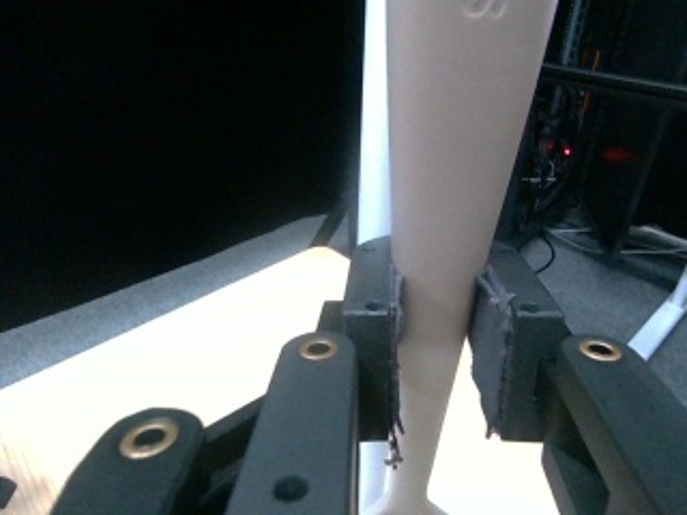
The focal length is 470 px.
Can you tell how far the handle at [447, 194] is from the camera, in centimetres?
Looks like 7.3 centimetres.

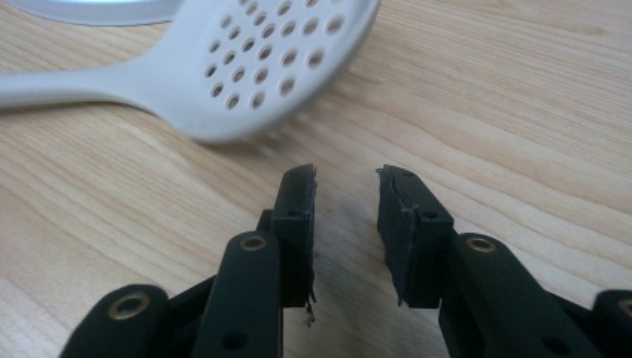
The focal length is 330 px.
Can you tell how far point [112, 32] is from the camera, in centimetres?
Looks like 16.5 centimetres.

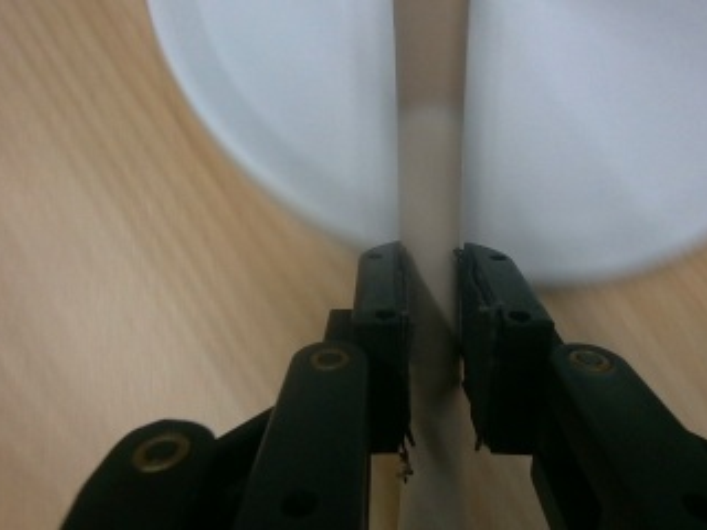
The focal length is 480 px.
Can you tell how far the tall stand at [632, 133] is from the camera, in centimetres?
Looks like 13.3 centimetres.

